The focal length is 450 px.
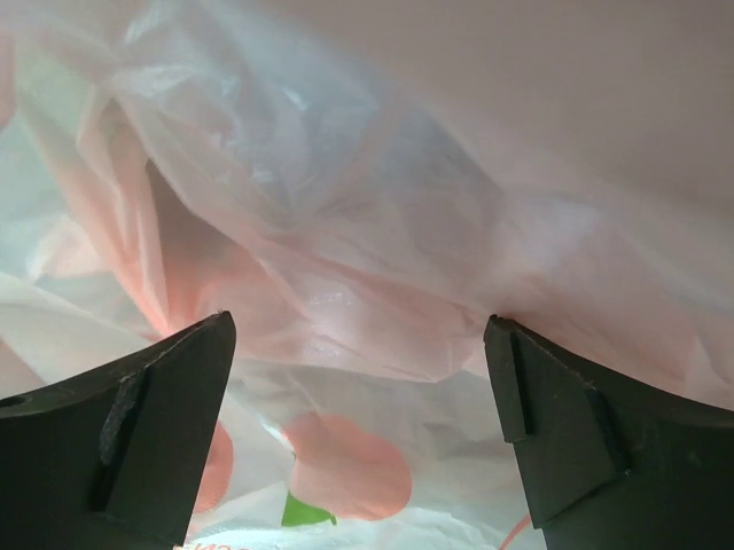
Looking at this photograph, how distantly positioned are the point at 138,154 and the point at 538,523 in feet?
0.527

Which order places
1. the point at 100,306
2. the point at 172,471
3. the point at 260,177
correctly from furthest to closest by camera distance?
the point at 100,306 > the point at 260,177 > the point at 172,471

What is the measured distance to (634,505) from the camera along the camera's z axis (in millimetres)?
71

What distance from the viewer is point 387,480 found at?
0.174 meters

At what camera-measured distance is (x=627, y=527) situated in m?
0.075

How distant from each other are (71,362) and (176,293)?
59 millimetres

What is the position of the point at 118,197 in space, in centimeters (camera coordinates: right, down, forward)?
(-8.5, -2.6, 15.1)

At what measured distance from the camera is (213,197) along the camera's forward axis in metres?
0.140

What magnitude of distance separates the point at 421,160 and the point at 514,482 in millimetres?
123

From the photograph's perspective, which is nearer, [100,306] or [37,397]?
[37,397]

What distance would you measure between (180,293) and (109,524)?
0.088 meters

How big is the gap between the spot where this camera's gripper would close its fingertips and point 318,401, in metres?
0.040

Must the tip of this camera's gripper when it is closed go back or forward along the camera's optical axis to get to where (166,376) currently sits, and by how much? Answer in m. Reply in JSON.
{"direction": "back", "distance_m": 0.047}

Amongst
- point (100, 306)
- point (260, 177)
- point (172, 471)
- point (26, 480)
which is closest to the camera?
point (26, 480)

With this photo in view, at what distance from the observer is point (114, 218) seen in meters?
0.153

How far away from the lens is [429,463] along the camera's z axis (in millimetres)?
170

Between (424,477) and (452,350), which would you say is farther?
(424,477)

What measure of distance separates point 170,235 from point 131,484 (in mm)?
88

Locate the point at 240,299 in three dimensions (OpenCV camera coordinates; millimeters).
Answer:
(-45, 9, 156)

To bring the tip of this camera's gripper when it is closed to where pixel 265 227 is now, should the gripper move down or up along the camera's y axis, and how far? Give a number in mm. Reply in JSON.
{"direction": "up", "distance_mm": 33}

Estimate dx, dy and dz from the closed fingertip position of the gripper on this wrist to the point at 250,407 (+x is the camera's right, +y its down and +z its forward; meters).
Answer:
(-0.043, 0.033, 0.023)

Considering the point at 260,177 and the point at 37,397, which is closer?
the point at 37,397

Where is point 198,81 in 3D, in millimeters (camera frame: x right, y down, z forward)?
(-49, -56, 130)

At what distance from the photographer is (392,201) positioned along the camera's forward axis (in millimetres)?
132

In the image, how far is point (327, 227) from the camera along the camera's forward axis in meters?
0.138

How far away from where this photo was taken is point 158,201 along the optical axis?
15.1 cm

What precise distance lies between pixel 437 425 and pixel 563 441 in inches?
2.90
